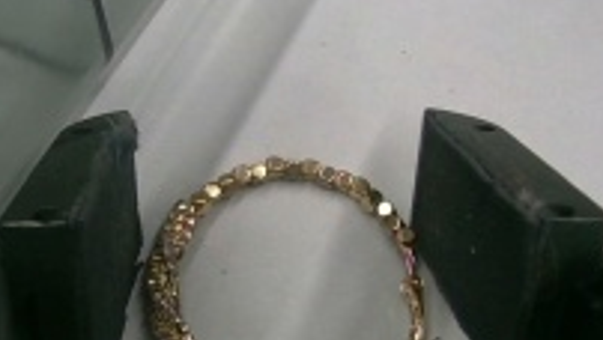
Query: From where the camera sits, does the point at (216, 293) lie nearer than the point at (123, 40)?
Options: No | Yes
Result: Yes
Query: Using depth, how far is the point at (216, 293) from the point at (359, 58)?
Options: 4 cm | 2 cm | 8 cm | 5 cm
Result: 5 cm
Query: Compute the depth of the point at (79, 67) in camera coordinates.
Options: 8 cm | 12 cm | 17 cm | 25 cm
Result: 12 cm
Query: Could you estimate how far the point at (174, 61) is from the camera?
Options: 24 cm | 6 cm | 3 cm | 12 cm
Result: 12 cm
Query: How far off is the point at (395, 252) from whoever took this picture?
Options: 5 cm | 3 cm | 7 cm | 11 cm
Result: 11 cm
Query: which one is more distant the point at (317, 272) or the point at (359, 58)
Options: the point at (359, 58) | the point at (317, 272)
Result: the point at (359, 58)
